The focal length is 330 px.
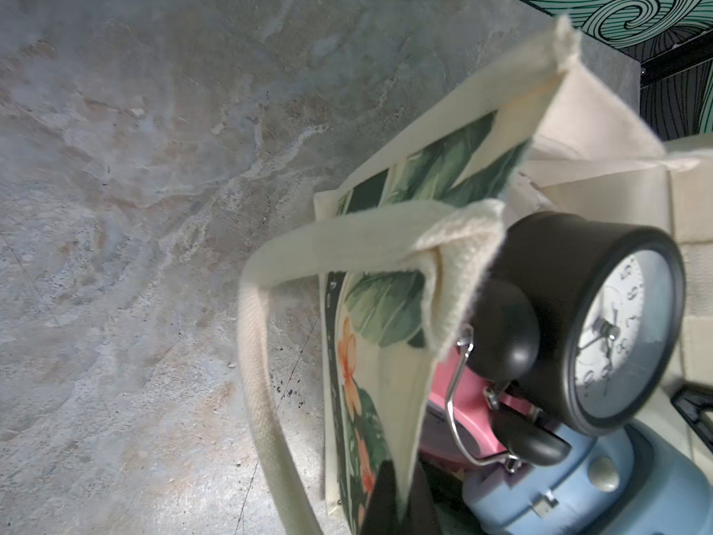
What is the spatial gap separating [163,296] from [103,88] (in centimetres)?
14.9

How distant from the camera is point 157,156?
28.5 cm

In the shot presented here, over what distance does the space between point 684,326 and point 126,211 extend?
0.381m

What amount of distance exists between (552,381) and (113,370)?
0.301 meters

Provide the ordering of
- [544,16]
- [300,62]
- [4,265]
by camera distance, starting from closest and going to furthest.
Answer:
[4,265] → [300,62] → [544,16]

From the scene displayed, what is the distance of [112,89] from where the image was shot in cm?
27.6

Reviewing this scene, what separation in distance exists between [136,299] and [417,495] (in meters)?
0.274

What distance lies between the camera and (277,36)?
318 millimetres

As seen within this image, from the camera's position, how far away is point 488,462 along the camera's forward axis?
145 mm

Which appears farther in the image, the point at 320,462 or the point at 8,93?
the point at 320,462

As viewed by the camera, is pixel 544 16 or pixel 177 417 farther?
pixel 544 16

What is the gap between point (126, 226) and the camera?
276mm

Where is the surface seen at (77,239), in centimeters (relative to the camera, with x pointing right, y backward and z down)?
(-19.8, -26.6, -1.8)

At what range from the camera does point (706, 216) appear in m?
0.147

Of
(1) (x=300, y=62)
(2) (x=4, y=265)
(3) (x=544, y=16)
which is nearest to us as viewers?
(2) (x=4, y=265)

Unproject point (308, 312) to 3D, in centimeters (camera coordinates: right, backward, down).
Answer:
(-4.4, -32.3, 4.1)

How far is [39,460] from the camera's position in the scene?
256 mm

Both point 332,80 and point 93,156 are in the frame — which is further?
point 332,80

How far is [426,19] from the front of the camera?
0.376 meters

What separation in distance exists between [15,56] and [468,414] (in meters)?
0.358

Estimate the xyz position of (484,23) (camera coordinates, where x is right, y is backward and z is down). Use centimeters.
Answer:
(16.1, -40.6, -28.3)

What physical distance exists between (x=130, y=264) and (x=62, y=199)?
57 millimetres

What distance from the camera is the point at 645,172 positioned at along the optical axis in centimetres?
15.6
